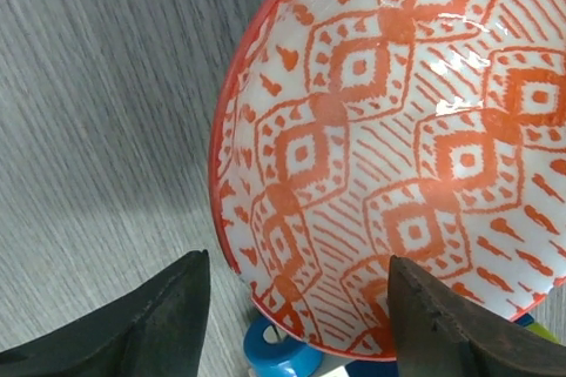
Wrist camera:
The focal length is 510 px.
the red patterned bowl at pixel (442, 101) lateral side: right
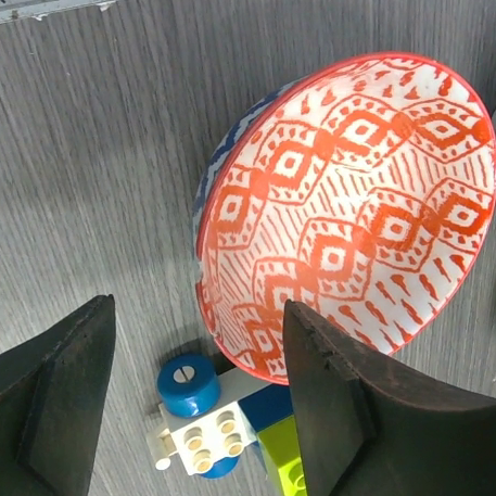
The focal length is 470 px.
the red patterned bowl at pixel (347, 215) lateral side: right
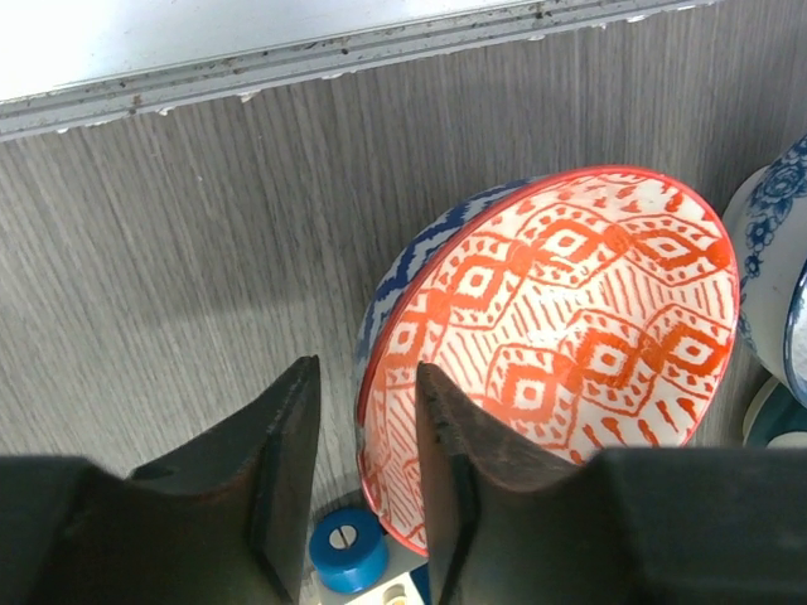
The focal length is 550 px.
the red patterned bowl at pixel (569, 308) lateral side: right
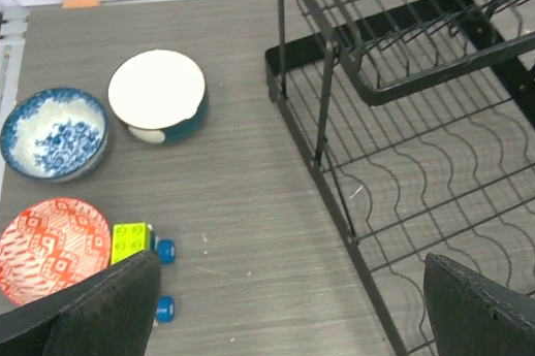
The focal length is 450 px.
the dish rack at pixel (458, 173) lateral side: right
